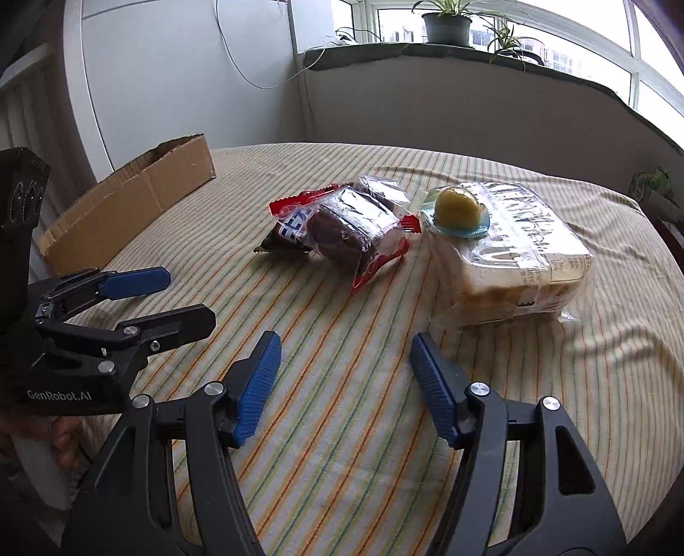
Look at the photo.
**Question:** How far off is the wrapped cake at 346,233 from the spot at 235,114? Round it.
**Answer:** About 57cm

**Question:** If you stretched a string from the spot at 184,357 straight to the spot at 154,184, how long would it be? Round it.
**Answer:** About 22cm

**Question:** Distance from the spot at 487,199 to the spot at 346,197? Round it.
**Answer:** About 9cm

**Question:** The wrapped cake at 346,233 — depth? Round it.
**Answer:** About 14cm

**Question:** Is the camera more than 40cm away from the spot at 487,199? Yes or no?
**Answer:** No

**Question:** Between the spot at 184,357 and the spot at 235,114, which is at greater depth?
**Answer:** The spot at 235,114

